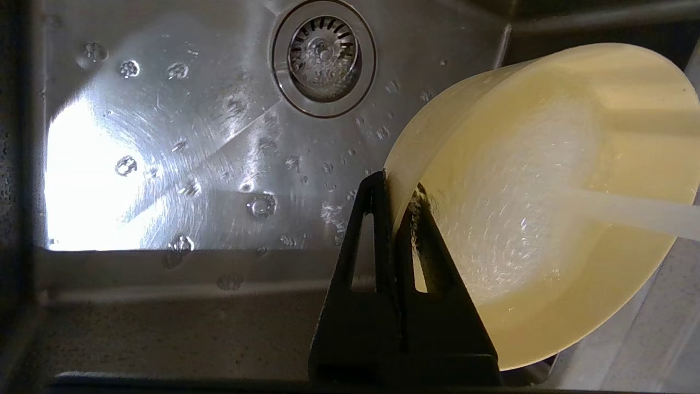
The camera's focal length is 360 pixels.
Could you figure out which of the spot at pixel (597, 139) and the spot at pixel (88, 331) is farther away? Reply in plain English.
Looks like the spot at pixel (88, 331).
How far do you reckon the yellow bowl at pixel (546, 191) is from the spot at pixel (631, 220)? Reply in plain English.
Looks like 1.4 inches.
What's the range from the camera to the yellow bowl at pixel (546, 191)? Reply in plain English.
It's roughly 6.7 inches from the lens.
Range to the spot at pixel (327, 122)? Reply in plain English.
The spot at pixel (327, 122) sits about 16.0 inches away.
